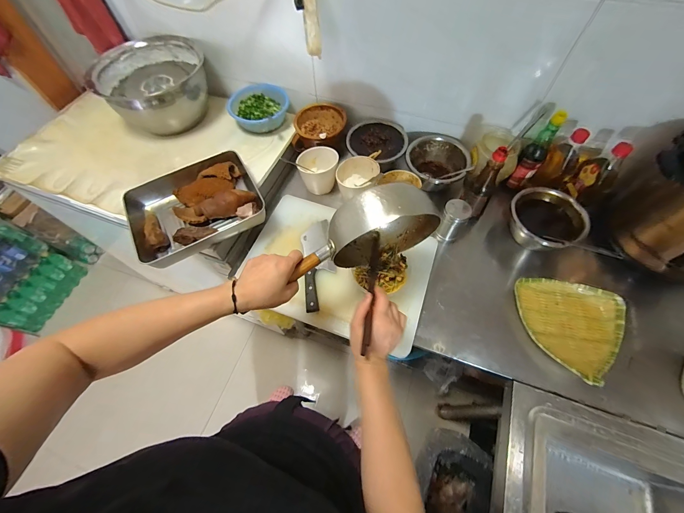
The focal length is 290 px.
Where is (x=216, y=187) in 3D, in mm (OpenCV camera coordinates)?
(-319, -175, 741)

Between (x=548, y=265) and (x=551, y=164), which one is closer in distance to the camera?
(x=551, y=164)

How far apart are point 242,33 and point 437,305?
90.3 cm

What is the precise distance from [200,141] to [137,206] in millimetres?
290

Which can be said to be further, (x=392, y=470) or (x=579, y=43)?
(x=579, y=43)

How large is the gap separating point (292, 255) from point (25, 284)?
157.8cm

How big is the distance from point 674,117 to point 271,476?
3.197 feet

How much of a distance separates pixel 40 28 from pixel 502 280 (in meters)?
2.069

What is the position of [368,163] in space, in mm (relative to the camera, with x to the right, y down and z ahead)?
(73, -256, 806)

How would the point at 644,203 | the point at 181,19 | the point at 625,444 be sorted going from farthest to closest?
1. the point at 181,19
2. the point at 644,203
3. the point at 625,444

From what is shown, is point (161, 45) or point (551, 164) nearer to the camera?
point (551, 164)

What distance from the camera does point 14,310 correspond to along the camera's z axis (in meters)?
1.284

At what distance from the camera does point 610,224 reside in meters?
0.707

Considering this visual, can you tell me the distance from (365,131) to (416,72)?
7.52 inches

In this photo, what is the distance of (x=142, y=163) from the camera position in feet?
2.761

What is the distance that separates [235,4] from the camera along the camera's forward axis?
761 millimetres

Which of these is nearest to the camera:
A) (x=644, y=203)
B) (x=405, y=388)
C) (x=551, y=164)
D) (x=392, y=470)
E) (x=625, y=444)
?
(x=392, y=470)

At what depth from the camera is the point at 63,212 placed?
152.3cm

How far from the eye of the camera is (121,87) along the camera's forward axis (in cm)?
87.7

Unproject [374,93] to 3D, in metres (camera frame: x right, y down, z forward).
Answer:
(0.092, -0.465, 0.834)

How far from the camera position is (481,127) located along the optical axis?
2.541ft

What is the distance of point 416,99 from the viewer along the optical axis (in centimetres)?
80.8

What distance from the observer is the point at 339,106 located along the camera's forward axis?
87.9cm
